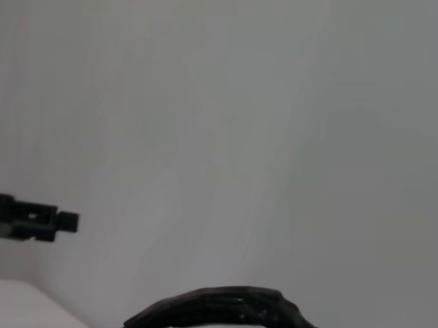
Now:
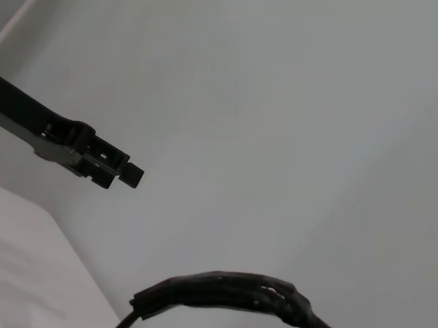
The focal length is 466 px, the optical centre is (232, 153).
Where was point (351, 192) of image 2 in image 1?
[290, 154]
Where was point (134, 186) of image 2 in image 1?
[74, 231]
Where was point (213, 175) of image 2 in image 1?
[165, 186]
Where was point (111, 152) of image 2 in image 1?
[38, 209]
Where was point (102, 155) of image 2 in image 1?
[30, 215]
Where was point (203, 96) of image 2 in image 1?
[129, 115]
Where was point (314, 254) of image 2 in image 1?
[279, 223]
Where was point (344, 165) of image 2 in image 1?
[276, 132]
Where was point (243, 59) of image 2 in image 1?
[153, 66]
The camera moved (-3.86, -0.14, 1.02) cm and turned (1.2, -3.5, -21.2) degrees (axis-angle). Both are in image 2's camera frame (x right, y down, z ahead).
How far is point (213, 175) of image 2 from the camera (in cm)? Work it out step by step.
In image 1: (165, 186)
Lens distortion: small
Corrected for the turn = (165, 186) rotated by (-1.2, 3.5, 21.2) degrees = (184, 174)
Shift in x = 184 - 213 = -29 px
Pixels from centre = 184 - 232 = -48 px
Depth = (focal length · move right - pixels from centre · move ahead) / shift = (466 · (-3.86) - (-48) · 1.02) / (-29) = (-1798.76 - (-48.96)) / (-29) = -1749.8 / (-29) = 60.3 cm
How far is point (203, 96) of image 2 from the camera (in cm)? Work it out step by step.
In image 1: (129, 115)
Lens distortion: small
Corrected for the turn = (129, 115) rotated by (-1.2, 3.5, 21.2) degrees = (177, 96)
Shift in x = 177 - 203 = -26 px
Pixels from centre = 177 - 232 = -55 px
Depth = (focal length · move right - pixels from centre · move ahead) / shift = (466 · (-3.86) - (-55) · 1.02) / (-26) = (-1798.76 - (-56.1)) / (-26) = -1742.66 / (-26) = 67.0 cm
